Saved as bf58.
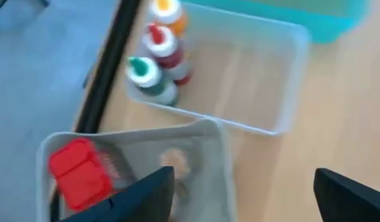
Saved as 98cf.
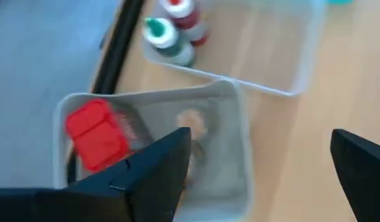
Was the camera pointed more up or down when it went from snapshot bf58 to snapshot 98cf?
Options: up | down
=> down
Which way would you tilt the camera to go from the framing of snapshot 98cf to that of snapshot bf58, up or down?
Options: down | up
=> up
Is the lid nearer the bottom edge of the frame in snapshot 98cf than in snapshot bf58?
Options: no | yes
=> no
